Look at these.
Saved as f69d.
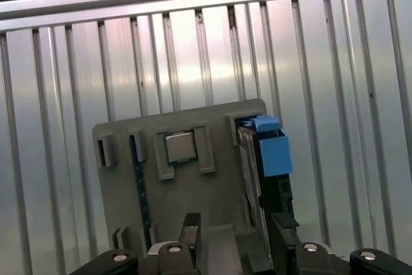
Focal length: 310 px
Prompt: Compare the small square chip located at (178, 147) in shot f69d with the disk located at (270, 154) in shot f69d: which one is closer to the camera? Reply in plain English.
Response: Of the small square chip located at (178, 147) in shot f69d and the disk located at (270, 154) in shot f69d, the lower depth value goes to the disk.

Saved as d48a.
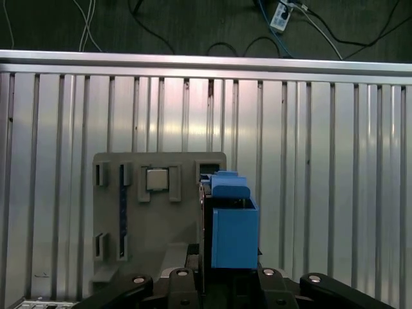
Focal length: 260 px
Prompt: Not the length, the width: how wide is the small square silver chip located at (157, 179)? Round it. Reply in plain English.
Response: To grasp the small square silver chip located at (157, 179), the gripper must open about 3 centimetres.

